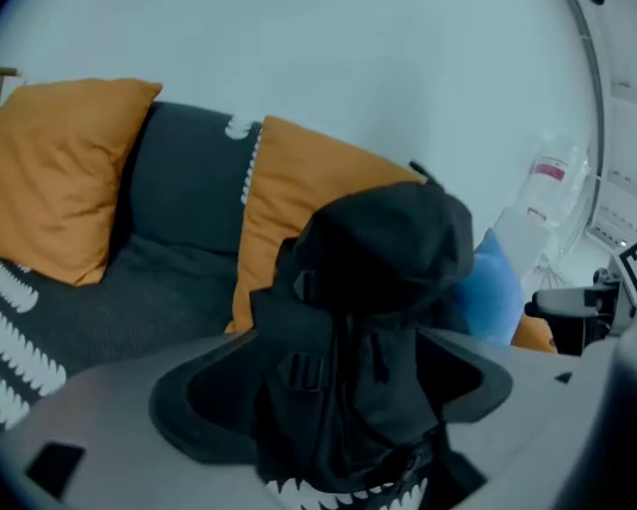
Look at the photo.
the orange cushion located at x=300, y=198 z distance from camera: 259 millimeters
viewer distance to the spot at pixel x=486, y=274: 274 millimeters
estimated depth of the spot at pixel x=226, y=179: 332 millimeters
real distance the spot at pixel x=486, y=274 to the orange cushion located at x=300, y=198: 386 millimeters
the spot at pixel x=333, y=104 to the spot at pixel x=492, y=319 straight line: 565 millimeters
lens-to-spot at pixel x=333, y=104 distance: 334 millimeters
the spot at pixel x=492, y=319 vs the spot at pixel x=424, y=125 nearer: The spot at pixel x=492, y=319
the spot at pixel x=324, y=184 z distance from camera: 264 millimeters
